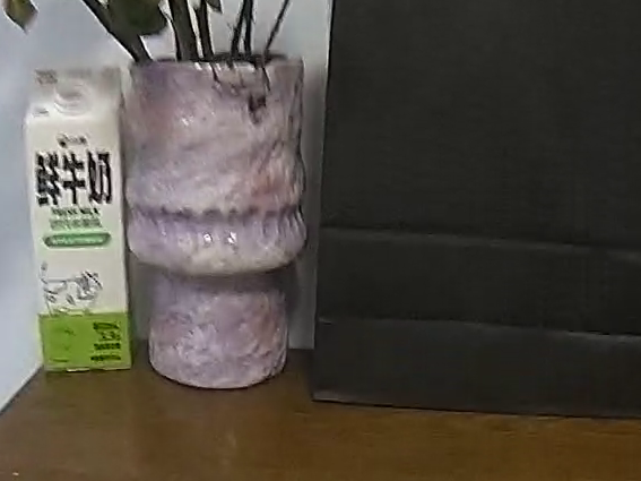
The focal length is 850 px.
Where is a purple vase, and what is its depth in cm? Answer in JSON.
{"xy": [214, 178], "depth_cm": 56.4}
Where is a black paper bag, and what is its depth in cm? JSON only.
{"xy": [509, 106], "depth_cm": 55.4}
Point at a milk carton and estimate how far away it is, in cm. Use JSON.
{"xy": [76, 143], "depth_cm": 58.9}
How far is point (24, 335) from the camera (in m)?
0.749
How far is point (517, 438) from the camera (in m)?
0.576
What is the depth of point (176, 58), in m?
0.551
